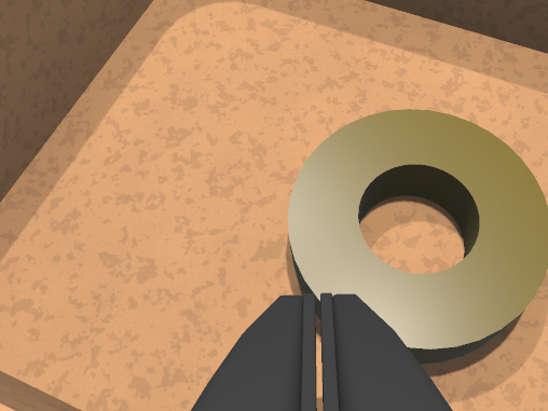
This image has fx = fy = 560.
distance camera the bin located at (189,119)
Roughly is fine.
Answer:
19 cm
How far are the bin located at (189,119) and the spot at pixel (401,257) from each other? Roughly is fine.
Answer:
8 cm
Taking depth into account, what's the distance between the spot at pixel (435,153) and the spot at pixel (251,252)? Roughly is fine.
Answer:
6 cm
What's the range from the camera to the spot at pixel (401,257)? Roughly is fine.
Answer:
16 cm
Measured from the camera, is the spot at pixel (65,38) farther than the spot at pixel (435,153)? Reply YES or NO.
Answer:
YES
Find the distance between the spot at pixel (251,252) and the camera. Roughly is fine.
Answer:
17 cm
